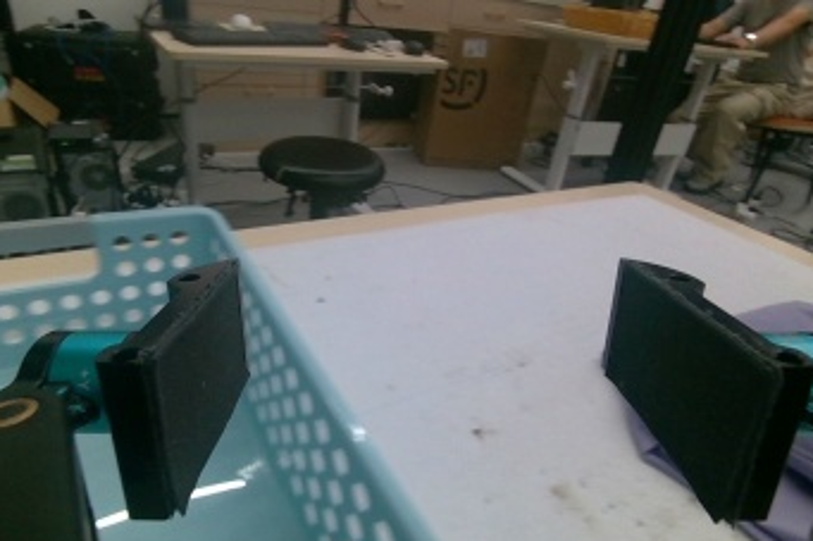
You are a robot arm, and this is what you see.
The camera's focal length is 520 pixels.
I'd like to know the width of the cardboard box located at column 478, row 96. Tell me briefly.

I'd say 0.55 m.

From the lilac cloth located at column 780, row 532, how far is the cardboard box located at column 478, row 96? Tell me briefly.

It comes to 2.56 m.

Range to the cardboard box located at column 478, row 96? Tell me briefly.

2.57 m or so.

